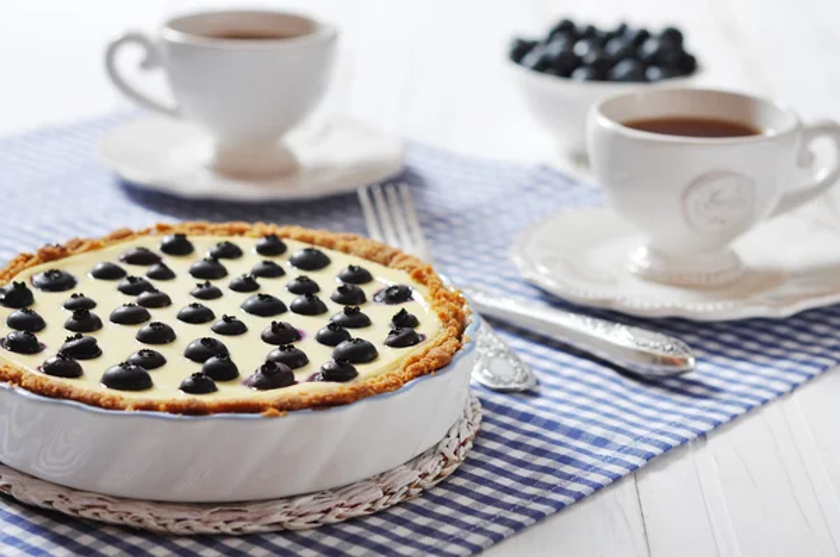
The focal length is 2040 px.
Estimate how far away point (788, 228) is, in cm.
97.8
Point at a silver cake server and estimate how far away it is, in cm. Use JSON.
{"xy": [594, 336], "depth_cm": 85.8}
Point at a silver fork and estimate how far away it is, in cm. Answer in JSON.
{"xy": [412, 240], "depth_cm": 94.9}
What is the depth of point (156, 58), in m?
1.04
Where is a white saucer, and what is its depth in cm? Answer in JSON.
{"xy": [310, 144], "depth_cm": 108.5}
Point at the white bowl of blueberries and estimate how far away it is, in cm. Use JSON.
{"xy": [592, 72], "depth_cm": 107.3}
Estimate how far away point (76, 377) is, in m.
0.75
